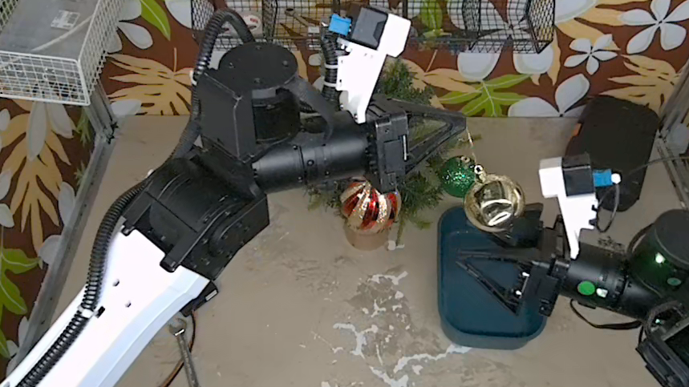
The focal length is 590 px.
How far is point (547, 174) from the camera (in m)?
0.544
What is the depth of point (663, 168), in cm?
118.0
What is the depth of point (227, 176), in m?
0.455
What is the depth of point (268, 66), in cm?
41.7
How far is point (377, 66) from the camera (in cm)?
47.4
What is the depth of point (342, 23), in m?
0.467
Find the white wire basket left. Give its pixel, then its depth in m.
(42, 22), 0.874 m
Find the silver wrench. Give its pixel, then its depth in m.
(177, 327), 0.941 m
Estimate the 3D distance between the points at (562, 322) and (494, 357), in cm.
13.6
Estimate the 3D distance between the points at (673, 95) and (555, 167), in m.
0.833
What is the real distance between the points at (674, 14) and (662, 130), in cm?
27.9
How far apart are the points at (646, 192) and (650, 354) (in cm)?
66.5
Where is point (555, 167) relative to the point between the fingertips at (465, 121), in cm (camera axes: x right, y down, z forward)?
8.5, 4.1, 1.4
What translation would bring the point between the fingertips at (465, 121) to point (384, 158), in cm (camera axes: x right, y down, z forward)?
-7.5, 3.5, -6.1
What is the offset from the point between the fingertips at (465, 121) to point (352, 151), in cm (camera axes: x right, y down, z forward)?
-10.1, 3.0, -4.7
